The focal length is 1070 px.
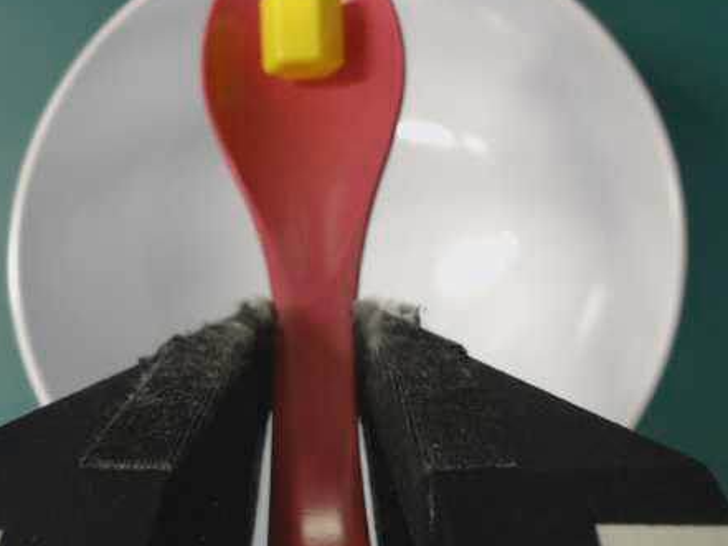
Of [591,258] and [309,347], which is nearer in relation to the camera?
[309,347]

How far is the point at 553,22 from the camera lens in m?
0.25

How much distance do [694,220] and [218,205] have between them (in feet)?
0.44

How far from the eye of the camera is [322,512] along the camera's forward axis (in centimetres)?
14.7

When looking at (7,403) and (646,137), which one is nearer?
(646,137)

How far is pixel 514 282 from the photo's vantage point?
11.37 inches

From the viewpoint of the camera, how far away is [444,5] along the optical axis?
0.907ft

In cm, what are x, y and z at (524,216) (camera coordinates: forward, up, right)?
(28.8, 1.5, 4.3)

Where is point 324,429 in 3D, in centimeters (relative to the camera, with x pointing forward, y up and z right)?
(15.4, -2.3, -0.6)

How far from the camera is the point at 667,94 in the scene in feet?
1.01

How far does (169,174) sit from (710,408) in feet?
0.53

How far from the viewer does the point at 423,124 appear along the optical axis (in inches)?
11.87

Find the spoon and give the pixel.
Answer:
[302, 172]

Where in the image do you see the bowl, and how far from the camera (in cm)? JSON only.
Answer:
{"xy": [535, 207], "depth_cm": 28.5}

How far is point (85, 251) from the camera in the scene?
268mm

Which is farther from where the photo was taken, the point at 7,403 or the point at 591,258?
the point at 7,403

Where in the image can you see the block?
(299, 30)

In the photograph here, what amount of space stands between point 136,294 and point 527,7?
4.83 inches

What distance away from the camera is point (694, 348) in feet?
0.98

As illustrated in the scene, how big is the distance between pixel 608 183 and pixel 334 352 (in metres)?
0.12
